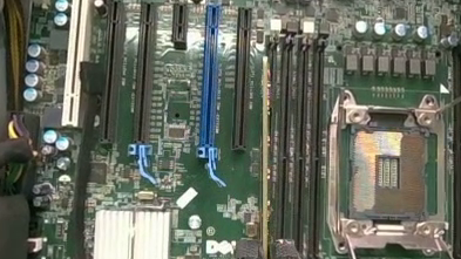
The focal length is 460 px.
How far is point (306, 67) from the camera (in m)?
0.297
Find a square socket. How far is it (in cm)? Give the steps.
Position in the image: (388, 172)
Edge pixels: (388, 129), (388, 216)
Size in pixels = 216 - 129 = 87 px
Real size: about 5.5 cm
Distance = focal length * real size / size in pixels = 460 * 5.5 / 87 = 29.1 cm
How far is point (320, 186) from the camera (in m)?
0.290
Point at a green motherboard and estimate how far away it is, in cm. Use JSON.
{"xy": [175, 133], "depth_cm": 28.9}
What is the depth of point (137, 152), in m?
0.275
